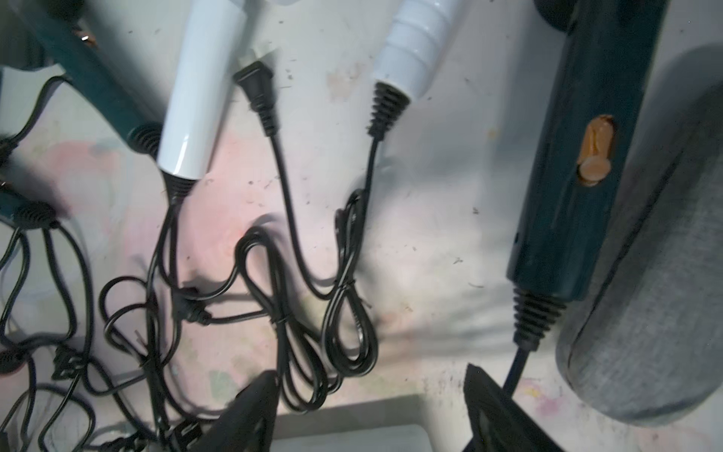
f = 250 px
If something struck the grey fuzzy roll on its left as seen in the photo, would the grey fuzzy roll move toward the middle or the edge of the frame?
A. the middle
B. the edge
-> B.
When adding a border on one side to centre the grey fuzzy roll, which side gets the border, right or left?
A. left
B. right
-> B.
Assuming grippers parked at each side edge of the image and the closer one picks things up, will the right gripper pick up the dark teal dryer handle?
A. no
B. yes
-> B.
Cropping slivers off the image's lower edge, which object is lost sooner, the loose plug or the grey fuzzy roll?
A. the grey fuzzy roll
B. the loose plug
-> A.
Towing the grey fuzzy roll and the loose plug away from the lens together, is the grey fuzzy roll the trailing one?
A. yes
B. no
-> A.
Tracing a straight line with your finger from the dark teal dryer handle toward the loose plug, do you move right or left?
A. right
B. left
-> B.
